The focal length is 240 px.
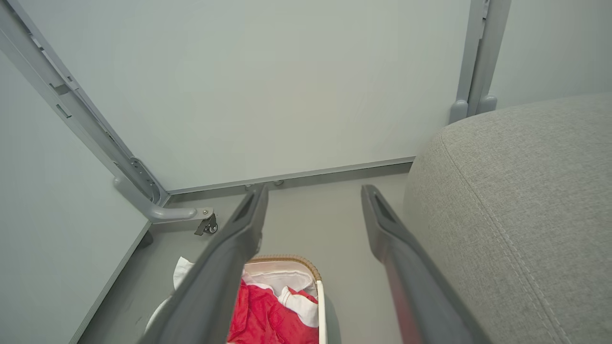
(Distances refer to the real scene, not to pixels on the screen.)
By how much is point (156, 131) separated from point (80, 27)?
0.29 meters

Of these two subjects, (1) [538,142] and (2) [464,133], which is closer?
(1) [538,142]

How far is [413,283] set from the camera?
64 millimetres

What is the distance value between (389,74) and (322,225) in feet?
1.43

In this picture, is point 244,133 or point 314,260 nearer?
point 314,260

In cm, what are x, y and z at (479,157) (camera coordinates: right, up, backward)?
(21.2, 1.8, -28.3)

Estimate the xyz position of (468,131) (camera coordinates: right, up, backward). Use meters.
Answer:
(0.230, 0.058, -0.327)

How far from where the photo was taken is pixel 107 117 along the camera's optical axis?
2.180ft

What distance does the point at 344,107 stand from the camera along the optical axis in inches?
24.31

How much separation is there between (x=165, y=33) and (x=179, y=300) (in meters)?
0.63

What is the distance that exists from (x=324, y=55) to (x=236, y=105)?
0.26 meters

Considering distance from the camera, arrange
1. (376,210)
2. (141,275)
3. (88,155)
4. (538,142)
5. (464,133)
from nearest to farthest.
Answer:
(376,210)
(538,142)
(464,133)
(88,155)
(141,275)

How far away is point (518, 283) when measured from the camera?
7.43 inches

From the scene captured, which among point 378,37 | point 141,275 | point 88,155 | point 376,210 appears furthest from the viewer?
point 141,275

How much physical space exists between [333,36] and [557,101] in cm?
40.8

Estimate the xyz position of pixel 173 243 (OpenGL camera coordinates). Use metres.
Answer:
(-0.431, -0.235, -0.758)

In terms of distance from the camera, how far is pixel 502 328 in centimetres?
18.8

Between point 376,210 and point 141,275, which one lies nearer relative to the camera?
point 376,210

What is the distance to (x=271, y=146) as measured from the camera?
709 millimetres

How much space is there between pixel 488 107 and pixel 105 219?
40.82 inches

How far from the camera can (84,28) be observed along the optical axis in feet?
1.65

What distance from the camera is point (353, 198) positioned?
2.407 feet

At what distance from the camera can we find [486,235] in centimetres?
22.8
